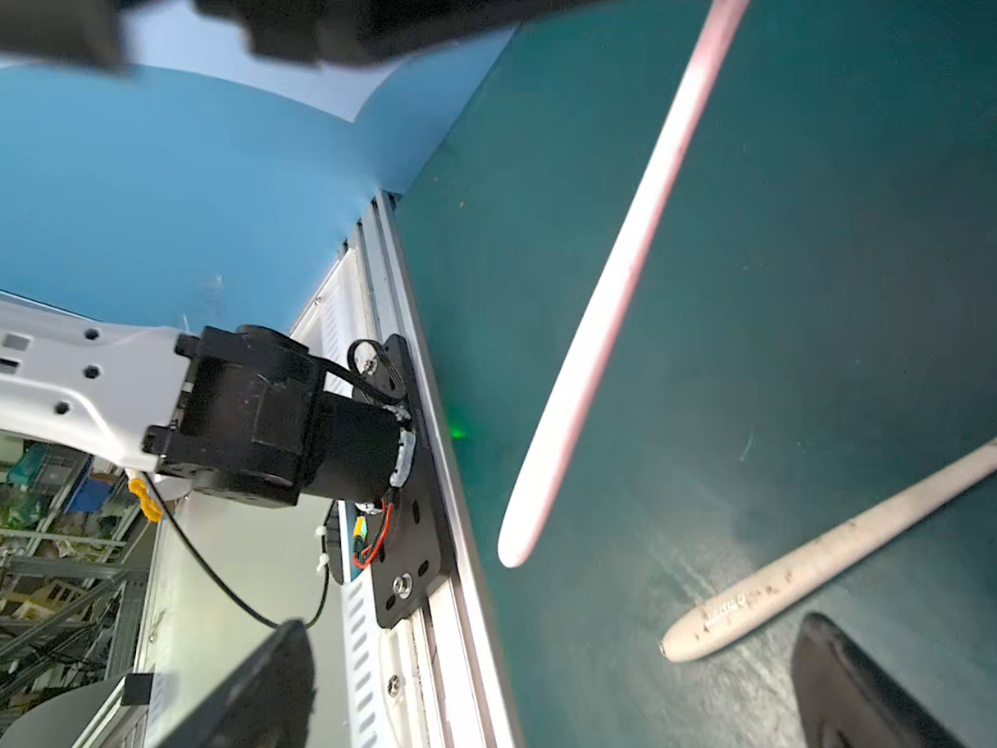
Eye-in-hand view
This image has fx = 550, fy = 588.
Question: Current distance from fingertips to the metal rail at pixel x=434, y=649?
Answer: ~25.4 cm

Question: Distance from the end of the fingers to the beige toothbrush at pixel x=946, y=494, please.
Answer: ~14.7 cm

